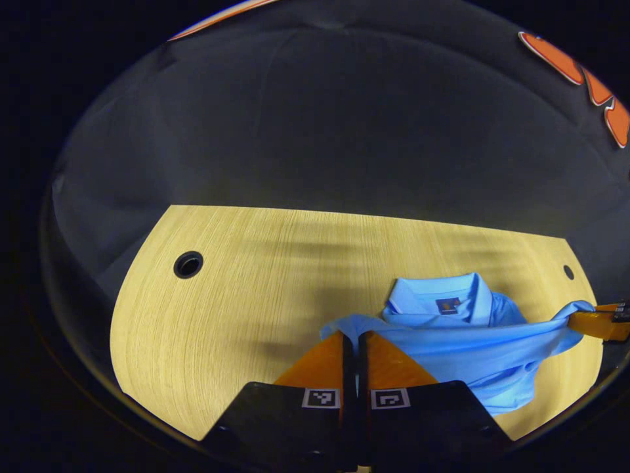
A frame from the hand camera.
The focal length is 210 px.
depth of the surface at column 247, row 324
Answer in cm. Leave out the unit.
23.8
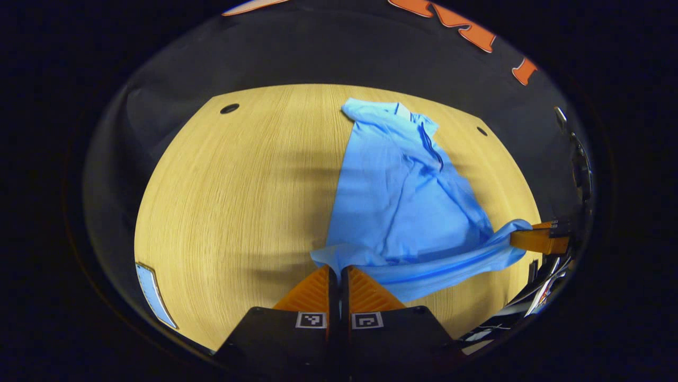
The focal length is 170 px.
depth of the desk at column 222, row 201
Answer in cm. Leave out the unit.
20.7
